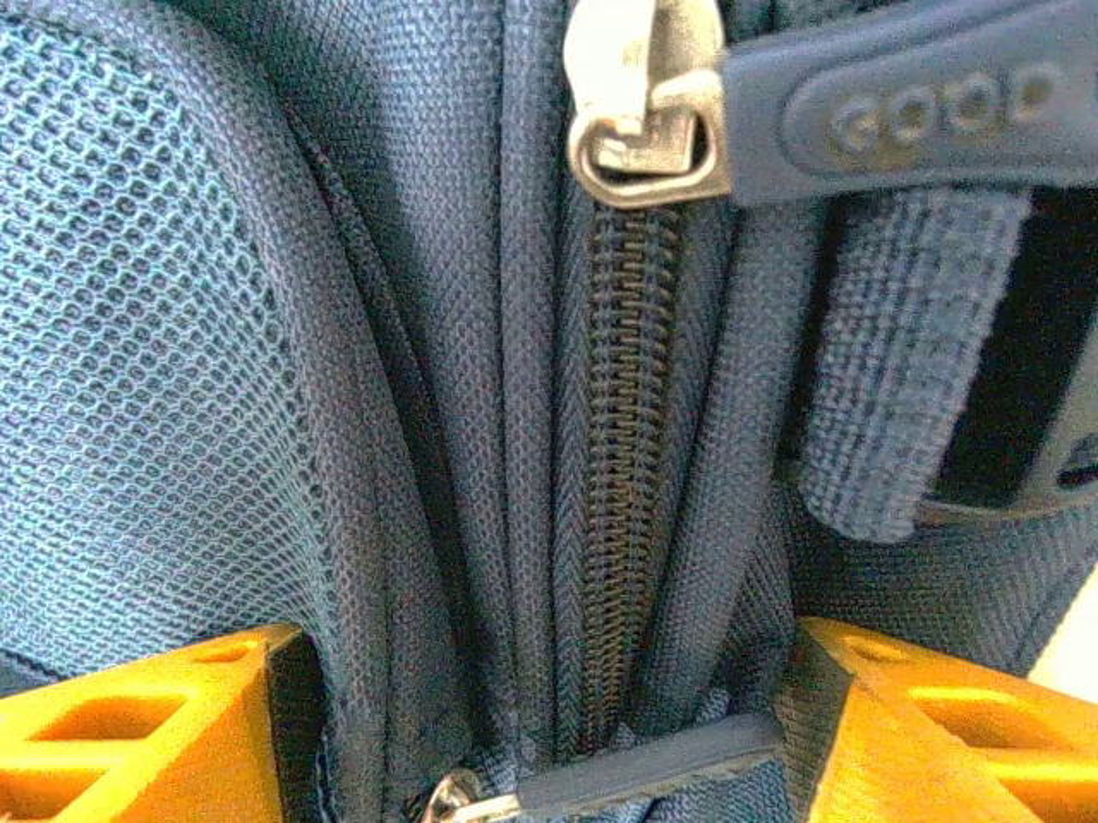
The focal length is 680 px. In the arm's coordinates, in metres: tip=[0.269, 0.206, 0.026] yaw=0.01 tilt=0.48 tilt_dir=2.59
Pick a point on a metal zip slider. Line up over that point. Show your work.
Metal zip slider: pixel (642, 59)
Going straight down, the gripper lands at: (550, 650)
Offset right in the picture ≈ 0.019 m
Offset up in the picture ≈ 0.069 m
Picture right, in the arm's axes = (cos(yaw), sin(yaw)) = (cos(0.01), sin(0.01)) = (1.000, 0.010)
Picture up, in the arm's axes = (-sin(yaw), cos(yaw)) = (-0.010, 1.000)
Move = offset right × picture right + offset up × picture up = 0.019 × (1.000, 0.010) + 0.069 × (-0.010, 1.000) = (0.018, 0.069) m
Target = tip + move = (0.269, 0.206) + (0.018, 0.069) = (0.287, 0.275) m
Distance to move = √(0.018² + 0.069²) = 0.071 m
Lined up already (within 0.02 m)? 0.071 ≥ 0.02, so no
